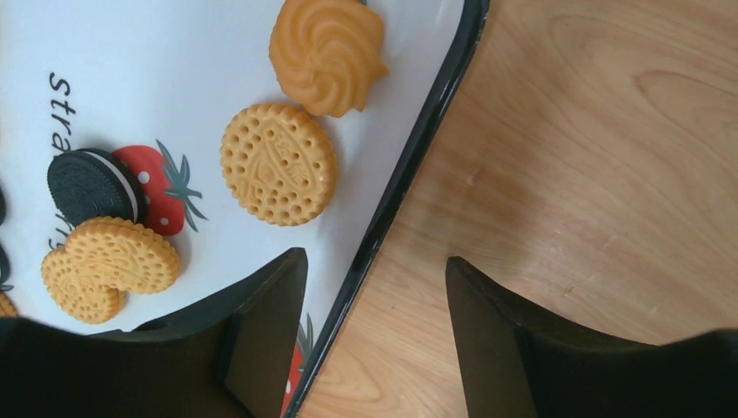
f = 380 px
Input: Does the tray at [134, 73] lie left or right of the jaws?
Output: Left.
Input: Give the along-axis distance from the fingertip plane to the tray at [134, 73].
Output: 60 mm.
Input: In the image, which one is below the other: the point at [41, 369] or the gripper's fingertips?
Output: The point at [41, 369].
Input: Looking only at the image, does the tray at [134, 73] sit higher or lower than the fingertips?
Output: Higher.
